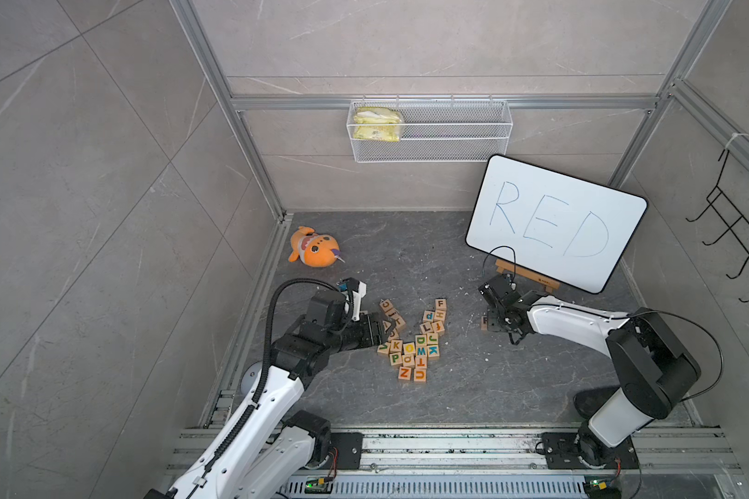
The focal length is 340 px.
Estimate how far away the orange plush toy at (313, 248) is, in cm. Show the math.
Opposite edges: (309, 265), (317, 232)
Real size ≈ 10.7 cm
Size in the image = √((317 - 309)² + (265 - 232)²) = 34 px
Distance = focal length × real size / size in the image = 340 × 10.7 / 34 = 107.0 cm
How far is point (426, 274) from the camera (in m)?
1.06
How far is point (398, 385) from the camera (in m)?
0.85
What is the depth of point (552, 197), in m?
0.92
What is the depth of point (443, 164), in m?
1.11
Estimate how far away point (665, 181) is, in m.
0.96
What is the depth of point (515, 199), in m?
0.95
